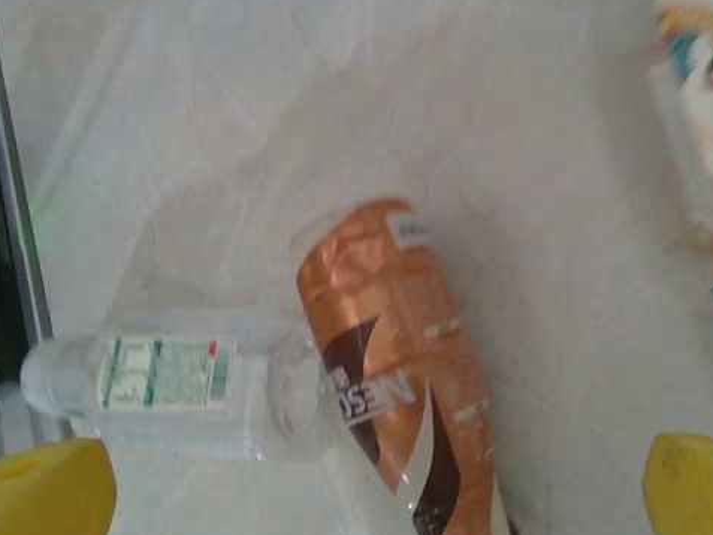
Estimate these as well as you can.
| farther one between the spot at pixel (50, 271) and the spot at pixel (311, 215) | The spot at pixel (50, 271). |
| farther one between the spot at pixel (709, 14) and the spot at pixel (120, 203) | The spot at pixel (120, 203). |
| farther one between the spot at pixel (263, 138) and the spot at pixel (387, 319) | The spot at pixel (263, 138). |
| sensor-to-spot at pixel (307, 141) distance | 31 centimeters. |
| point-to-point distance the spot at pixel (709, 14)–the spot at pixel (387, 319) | 15 centimeters. |
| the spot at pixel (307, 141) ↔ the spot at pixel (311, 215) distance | 4 centimeters. |
